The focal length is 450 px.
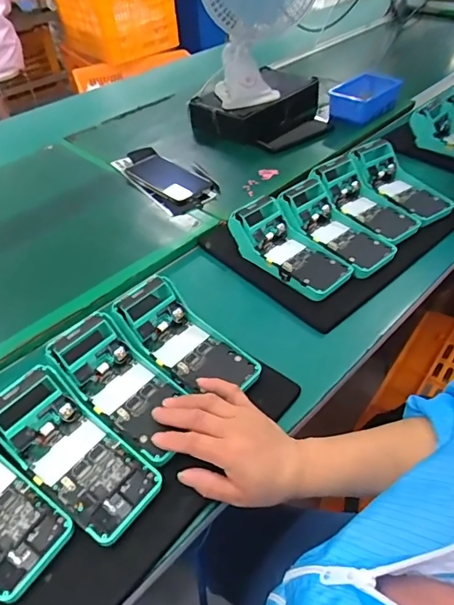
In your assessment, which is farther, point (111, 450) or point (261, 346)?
point (261, 346)

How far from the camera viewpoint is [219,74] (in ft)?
2.965

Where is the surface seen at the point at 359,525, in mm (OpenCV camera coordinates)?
(86, 145, 291)

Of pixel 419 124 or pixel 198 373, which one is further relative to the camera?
pixel 419 124

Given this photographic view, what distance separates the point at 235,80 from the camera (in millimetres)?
883

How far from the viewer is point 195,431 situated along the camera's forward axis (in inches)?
16.17

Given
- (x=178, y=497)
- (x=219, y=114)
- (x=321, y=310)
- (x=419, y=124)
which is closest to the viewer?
(x=178, y=497)

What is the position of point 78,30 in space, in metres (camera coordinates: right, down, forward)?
(-0.729, -1.339, 2.203)

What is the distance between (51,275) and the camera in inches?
29.21

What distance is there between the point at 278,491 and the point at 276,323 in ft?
0.700

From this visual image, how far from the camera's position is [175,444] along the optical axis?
409mm

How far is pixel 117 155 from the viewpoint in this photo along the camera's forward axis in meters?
0.892

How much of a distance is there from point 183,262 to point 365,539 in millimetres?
454

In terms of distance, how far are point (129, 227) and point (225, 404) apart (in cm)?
42.0

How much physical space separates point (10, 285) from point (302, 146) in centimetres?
56.1

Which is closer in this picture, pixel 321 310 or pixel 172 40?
pixel 321 310

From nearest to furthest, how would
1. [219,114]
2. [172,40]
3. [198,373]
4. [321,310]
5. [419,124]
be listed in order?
[198,373] → [321,310] → [419,124] → [219,114] → [172,40]

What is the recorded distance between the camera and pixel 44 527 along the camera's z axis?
38.1 centimetres

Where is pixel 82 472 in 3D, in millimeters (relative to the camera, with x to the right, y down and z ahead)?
(-135, 159, 419)

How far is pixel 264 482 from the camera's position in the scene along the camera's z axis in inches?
15.45

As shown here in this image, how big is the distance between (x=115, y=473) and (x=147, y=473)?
0.031m

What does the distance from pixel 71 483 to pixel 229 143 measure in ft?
2.255

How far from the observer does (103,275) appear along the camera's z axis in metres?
0.748
